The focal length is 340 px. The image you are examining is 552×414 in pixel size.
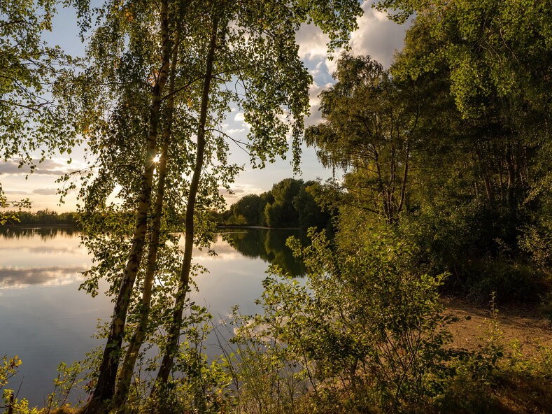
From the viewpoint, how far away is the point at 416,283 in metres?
4.07

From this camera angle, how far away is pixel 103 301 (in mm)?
15169

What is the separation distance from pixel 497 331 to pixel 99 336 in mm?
5625

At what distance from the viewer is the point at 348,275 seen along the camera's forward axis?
4.04 meters

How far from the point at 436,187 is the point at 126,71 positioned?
64.4 feet

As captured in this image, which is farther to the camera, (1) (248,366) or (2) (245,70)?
(2) (245,70)

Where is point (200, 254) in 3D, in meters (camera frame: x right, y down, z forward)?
(-7.26, 4.39, 31.91)

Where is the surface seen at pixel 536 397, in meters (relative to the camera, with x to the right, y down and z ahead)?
(2.88, 2.12, 4.35)

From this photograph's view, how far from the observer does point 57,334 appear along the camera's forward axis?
1102 centimetres

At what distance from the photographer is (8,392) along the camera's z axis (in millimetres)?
5757

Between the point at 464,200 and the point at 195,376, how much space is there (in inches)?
700

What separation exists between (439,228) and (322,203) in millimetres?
5730

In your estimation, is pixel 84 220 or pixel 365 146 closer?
pixel 84 220

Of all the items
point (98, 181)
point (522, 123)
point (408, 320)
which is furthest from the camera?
point (522, 123)

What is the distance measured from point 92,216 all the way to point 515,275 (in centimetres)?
1331

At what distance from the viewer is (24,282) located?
18579 mm

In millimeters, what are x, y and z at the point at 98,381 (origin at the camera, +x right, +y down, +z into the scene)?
(-2680, 2591, 5050)

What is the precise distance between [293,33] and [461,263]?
40.1 feet

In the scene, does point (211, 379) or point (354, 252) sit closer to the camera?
point (211, 379)

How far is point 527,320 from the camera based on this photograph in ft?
36.0

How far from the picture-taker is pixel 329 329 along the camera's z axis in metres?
3.95

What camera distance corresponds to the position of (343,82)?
17.5 meters

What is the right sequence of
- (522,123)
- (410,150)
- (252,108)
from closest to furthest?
(252,108), (522,123), (410,150)
